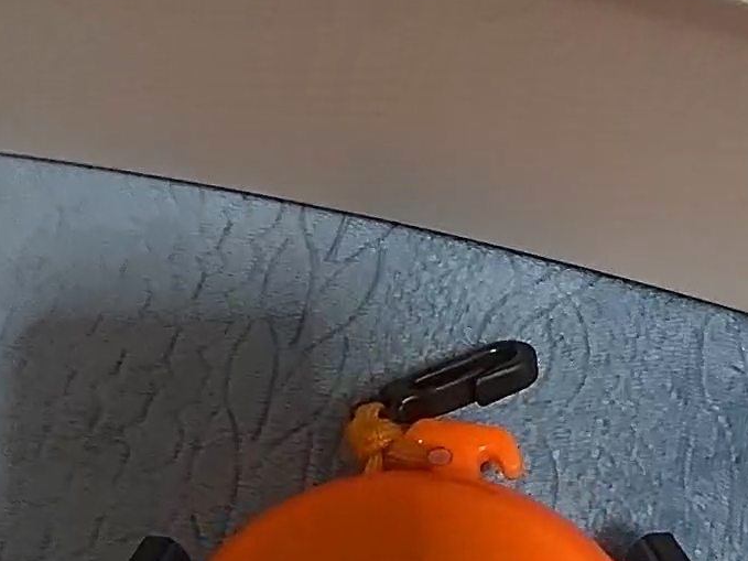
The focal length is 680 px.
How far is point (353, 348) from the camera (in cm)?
13.6
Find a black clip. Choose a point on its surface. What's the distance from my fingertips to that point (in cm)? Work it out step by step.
Where the fingertips would meet: pixel (417, 549), depth ≈ 12.9 cm
Black clip: pixel (501, 367), depth ≈ 12.4 cm
Ahead = object depth - fingertip depth = 12.4 - 12.9 = -0.5 cm
Right of the fingertips ≈ 1.5 cm
Down from the fingertips ≈ -3.5 cm
Straight-line distance = √(ahead² + right² + down²) = √((-0.5)² + 1.5² + (-3.5)²) = 3.8 cm
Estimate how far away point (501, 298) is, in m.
0.137
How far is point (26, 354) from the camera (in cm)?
14.3
